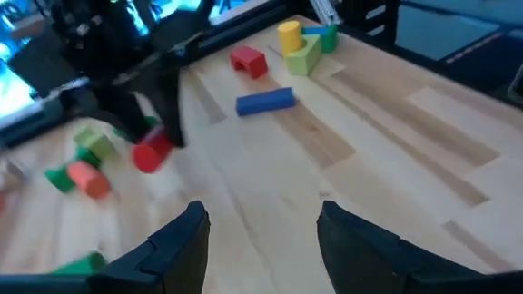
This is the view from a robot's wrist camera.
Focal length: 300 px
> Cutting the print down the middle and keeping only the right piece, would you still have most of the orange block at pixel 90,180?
no
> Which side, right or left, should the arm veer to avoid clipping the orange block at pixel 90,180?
right
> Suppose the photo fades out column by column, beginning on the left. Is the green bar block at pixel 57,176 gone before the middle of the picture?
yes
